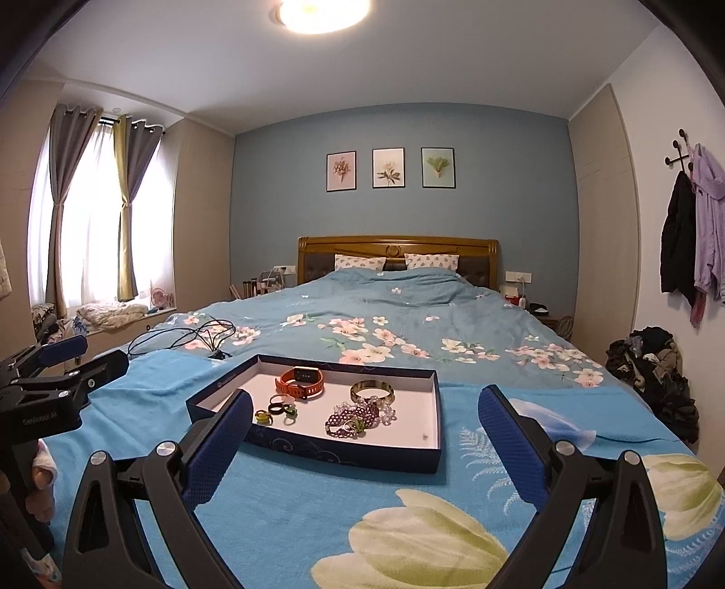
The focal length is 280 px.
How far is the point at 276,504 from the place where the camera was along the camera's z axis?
187mm

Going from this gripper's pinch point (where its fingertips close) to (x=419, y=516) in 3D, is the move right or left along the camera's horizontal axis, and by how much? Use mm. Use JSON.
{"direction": "right", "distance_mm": 44}

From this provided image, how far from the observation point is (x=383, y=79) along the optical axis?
169.6 centimetres

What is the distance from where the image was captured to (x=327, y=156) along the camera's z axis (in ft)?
7.767

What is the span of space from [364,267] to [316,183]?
39.97 inches

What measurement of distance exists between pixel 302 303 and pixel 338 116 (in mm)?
2129

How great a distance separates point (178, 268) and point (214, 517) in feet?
8.643

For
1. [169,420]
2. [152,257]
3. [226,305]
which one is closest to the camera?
[169,420]

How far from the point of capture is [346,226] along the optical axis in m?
2.472

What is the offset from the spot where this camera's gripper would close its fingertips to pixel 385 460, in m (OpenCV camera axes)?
(0.019, 0.099, 0.104)

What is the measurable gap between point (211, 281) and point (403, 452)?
293.3cm

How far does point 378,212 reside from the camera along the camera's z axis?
2.373 m

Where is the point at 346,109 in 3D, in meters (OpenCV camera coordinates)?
(-0.175, -2.016, 2.212)

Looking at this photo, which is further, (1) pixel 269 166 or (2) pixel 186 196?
(1) pixel 269 166

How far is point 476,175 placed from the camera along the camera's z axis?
2.081 meters

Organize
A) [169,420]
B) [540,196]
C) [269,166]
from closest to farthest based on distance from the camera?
[169,420] → [540,196] → [269,166]

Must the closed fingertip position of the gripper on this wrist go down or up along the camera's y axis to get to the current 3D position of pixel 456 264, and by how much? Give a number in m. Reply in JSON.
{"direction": "up", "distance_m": 0.423}

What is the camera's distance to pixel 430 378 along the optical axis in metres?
0.396

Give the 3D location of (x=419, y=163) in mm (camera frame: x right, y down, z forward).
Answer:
(494, -1336, 2183)

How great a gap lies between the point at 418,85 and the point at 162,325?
2521 mm

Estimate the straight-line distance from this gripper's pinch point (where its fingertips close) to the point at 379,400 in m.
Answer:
0.237

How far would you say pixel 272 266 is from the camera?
273.9 cm

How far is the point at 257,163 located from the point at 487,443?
10.445 ft

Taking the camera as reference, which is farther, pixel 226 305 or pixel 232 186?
pixel 232 186

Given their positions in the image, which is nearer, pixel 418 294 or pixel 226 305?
pixel 226 305

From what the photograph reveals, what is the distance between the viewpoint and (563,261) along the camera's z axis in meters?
2.023

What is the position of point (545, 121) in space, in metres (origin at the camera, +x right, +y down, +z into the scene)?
(1.736, -1.841, 1.747)
